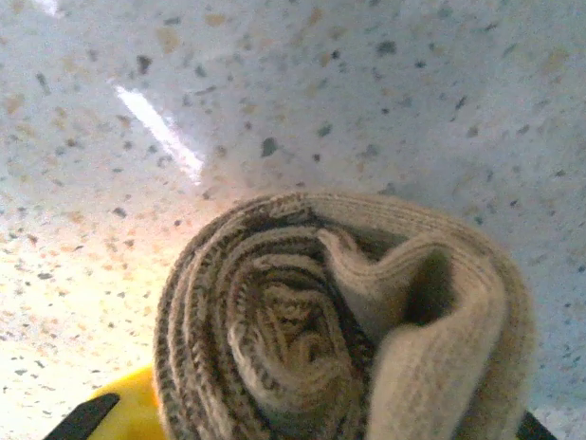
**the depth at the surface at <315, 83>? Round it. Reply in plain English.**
Close to 3 inches.

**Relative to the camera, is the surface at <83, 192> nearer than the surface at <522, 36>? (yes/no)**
no

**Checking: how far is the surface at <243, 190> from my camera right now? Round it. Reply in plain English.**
It's 3 inches away.

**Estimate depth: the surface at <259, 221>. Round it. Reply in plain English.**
Estimated at 3 inches.

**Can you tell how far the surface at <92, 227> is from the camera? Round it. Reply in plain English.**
It's roughly 4 inches from the lens.

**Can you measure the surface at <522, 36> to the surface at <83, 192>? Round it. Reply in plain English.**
I get 4 inches.

